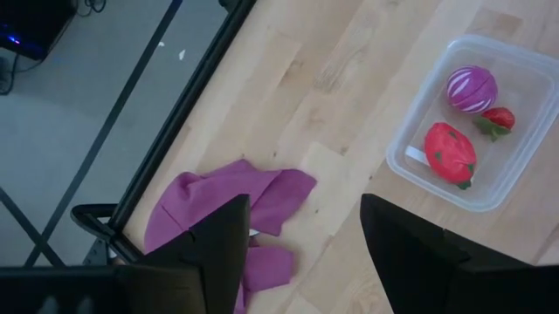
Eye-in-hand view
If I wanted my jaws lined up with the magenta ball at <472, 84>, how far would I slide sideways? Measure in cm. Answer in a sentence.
The left-right offset of the magenta ball at <472, 84> with respect to the end effector is 19.7cm to the right.
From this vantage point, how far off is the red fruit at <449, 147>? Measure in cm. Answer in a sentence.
The red fruit at <449, 147> has a depth from the camera of 30.2cm.
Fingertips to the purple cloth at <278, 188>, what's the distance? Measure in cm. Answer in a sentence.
The purple cloth at <278, 188> sits 28.1cm from the gripper's fingertips.
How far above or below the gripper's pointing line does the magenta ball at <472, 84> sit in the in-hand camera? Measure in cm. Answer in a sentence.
Viewed through the wrist-mounted camera, the magenta ball at <472, 84> is displaced vertically from the gripper's boresight by 2.9cm up.
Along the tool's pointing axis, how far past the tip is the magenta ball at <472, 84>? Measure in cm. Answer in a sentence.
The forward offset of the magenta ball at <472, 84> from the gripper's fingertips along the gripper's axis is 21.8cm.
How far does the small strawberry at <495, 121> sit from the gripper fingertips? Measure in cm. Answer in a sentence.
From the end effector fingertips to the small strawberry at <495, 121> it is 30.9cm.
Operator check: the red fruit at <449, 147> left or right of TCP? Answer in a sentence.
From the hand's current position, the red fruit at <449, 147> is to the right.
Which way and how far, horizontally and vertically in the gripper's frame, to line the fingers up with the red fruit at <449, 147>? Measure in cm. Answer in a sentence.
Aligning the claw with the red fruit at <449, 147> in the tool frame takes 16.9cm to the right and 3.5cm down.
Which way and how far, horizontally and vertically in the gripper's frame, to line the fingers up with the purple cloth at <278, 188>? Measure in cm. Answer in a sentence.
The alignment correction needed for the purple cloth at <278, 188> in gripper coordinates is 1.6cm to the left and 11.5cm down.
